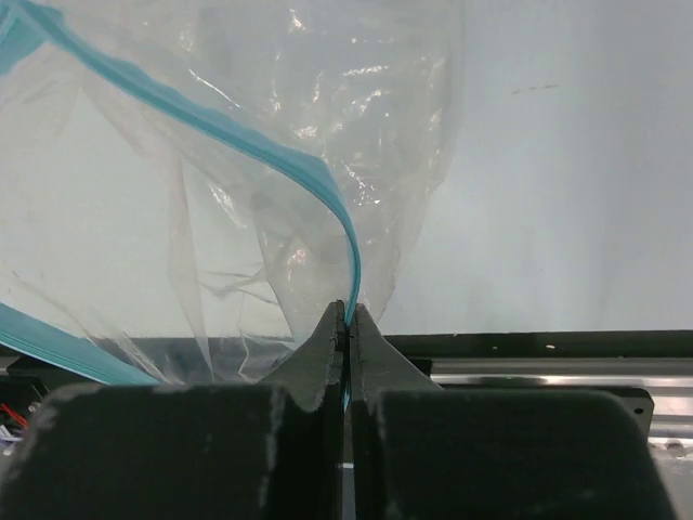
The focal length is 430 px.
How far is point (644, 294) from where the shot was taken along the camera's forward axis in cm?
29.1

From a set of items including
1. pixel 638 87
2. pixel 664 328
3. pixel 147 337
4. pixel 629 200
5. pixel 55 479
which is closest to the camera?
pixel 55 479

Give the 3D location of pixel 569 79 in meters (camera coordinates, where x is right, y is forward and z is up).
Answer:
(0.128, 0.241, 0.102)

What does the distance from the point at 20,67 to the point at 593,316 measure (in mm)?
456

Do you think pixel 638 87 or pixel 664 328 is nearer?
pixel 638 87

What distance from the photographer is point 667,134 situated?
0.246 metres

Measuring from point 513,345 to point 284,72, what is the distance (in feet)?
0.880

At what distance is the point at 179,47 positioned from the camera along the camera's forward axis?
0.938 ft

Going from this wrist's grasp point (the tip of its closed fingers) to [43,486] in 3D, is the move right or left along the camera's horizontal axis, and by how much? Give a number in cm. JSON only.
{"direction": "left", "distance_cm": 2.0}

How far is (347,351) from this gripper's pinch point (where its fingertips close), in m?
0.049

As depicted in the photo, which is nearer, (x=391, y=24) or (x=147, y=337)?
(x=391, y=24)

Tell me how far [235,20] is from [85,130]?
0.152 metres

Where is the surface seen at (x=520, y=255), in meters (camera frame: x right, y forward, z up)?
(0.121, 0.294, 0.002)

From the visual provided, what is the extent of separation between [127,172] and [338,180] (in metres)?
0.169

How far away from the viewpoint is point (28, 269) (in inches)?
16.07

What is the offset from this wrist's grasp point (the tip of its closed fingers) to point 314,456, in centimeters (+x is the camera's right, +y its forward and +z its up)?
(-0.3, -9.8, -0.8)

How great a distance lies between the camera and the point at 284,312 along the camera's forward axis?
0.382 m

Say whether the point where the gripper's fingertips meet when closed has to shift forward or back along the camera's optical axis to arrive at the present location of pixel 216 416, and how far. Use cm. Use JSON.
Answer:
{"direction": "back", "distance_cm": 11.6}

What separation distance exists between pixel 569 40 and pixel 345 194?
0.165 meters

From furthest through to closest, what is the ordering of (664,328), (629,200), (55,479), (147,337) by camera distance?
(147,337), (664,328), (629,200), (55,479)

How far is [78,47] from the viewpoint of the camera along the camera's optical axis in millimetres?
300

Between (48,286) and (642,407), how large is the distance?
0.537 metres

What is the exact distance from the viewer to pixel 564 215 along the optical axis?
275 mm

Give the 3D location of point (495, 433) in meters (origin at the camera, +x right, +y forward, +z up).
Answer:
(0.011, 0.032, -0.013)

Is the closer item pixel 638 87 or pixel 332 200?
pixel 638 87

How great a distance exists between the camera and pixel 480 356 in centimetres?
35.3

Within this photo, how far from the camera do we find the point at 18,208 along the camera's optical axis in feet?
1.223
